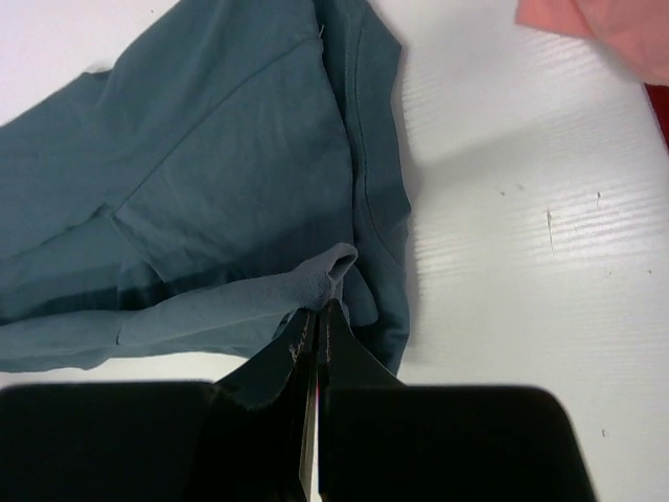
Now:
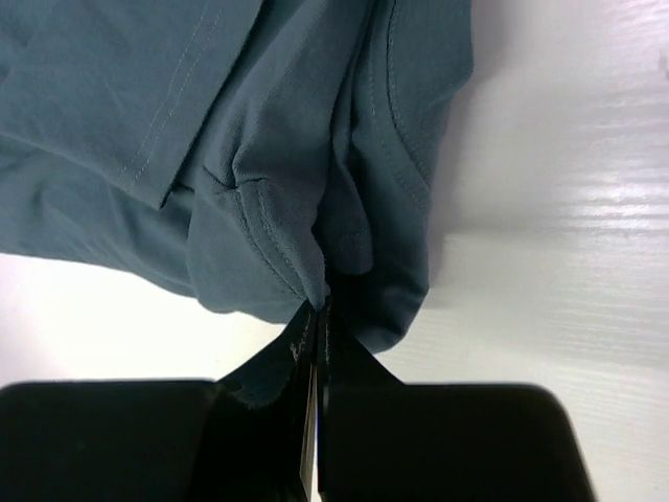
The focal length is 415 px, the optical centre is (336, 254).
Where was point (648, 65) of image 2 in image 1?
[482, 192]
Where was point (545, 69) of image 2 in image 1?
[437, 198]
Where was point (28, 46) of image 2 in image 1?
[157, 222]
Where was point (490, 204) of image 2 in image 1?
[430, 266]
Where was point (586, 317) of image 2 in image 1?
[499, 319]
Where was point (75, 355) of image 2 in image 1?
hidden
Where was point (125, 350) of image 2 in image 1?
hidden
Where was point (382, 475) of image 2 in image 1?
on the gripper
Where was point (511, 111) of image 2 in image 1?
[427, 219]
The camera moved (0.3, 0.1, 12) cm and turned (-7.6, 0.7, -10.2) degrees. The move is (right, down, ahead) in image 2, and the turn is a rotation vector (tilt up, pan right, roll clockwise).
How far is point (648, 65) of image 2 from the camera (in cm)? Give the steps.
Match in image 1: (482, 192)
Lens distortion: small
Without the rotation = (482, 192) rotated by (7.6, -0.7, 10.2) degrees = (494, 162)
Parallax in x = 494 − 648 = -154 px
Pixels from centre = 494 − 336 = 158 px
Depth = (focal length × move right − pixels from centre × move ahead) ÷ parallax = (415 × 0.3 − 158 × 12) ÷ (-154) = (124.5 − 1896) ÷ (-154) = -1771.5 ÷ (-154) = 11.5 cm
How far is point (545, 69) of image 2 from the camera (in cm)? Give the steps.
Match in image 1: (437, 198)
Lens distortion: small
Without the rotation = (437, 198) rotated by (7.6, -0.7, 10.2) degrees = (447, 160)
Parallax in x = 447 − 545 = -98 px
Pixels from centre = 447 − 336 = 111 px
Depth = (focal length × move right − pixels from centre × move ahead) ÷ parallax = (415 × 0.3 − 111 × 12) ÷ (-98) = (124.5 − 1332) ÷ (-98) = -1207.5 ÷ (-98) = 12.3 cm
